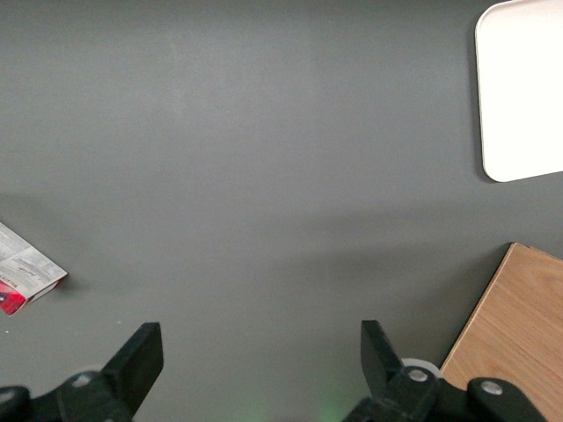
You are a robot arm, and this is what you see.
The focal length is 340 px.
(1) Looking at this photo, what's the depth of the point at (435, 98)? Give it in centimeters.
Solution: 52.8 centimeters
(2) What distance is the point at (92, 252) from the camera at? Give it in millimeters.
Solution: 587 millimeters
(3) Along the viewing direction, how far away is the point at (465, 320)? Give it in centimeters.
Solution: 61.7 centimeters
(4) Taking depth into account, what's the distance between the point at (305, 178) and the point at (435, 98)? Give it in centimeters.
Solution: 23.8 centimeters
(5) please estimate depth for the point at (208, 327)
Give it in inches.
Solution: 24.5 inches
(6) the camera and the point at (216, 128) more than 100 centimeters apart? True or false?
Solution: False
